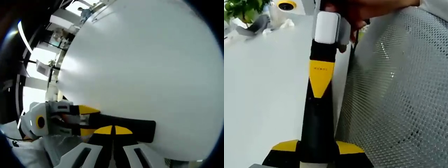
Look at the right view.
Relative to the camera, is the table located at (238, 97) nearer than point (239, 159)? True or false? False
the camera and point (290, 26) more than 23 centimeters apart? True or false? True
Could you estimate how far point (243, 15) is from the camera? 32.9 centimeters
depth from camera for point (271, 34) 38.4 centimeters
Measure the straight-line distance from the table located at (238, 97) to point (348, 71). 23.5 centimeters
